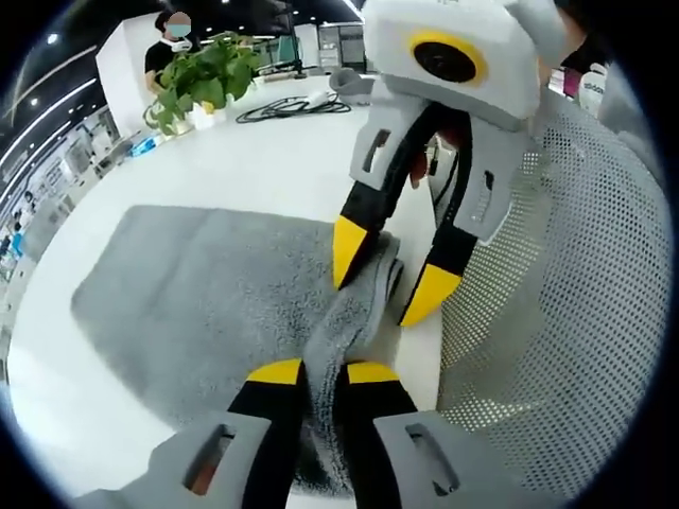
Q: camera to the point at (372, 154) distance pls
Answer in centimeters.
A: about 11.7 cm
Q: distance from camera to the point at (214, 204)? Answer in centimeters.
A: about 24.0 cm
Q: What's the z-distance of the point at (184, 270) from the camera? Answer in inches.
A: about 6.4 in
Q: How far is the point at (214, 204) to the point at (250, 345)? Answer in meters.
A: about 0.189 m
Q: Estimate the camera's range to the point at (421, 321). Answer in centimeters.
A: about 14.0 cm
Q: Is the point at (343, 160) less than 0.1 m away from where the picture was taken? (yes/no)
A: no
